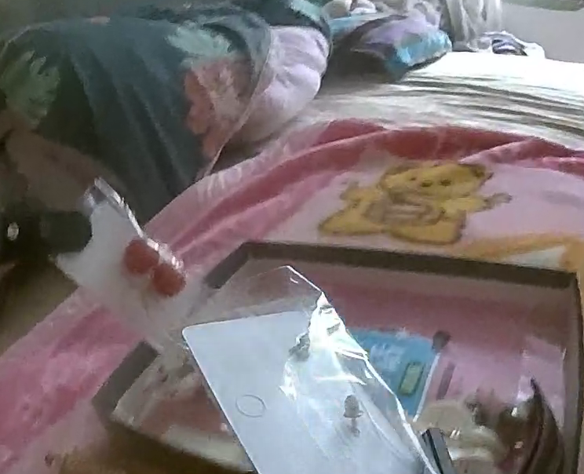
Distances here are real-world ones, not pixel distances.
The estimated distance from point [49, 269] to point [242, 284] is 0.35 metres.
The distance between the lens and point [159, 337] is 0.22 metres.
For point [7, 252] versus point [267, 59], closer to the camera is point [7, 252].
